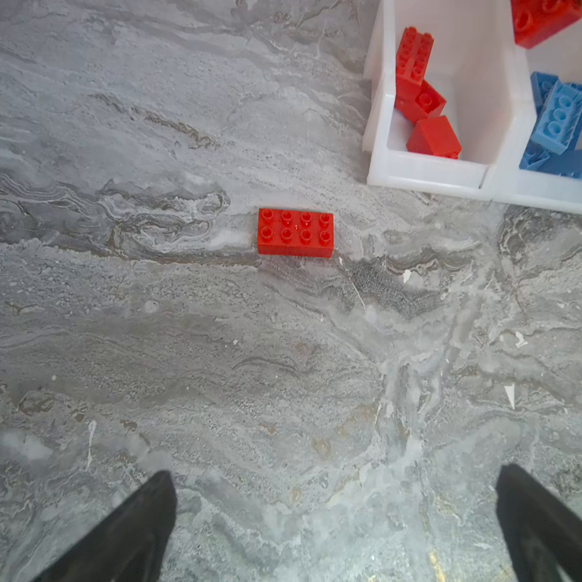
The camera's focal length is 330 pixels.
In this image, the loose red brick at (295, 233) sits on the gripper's left.
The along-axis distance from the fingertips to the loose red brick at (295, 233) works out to 20.8cm.
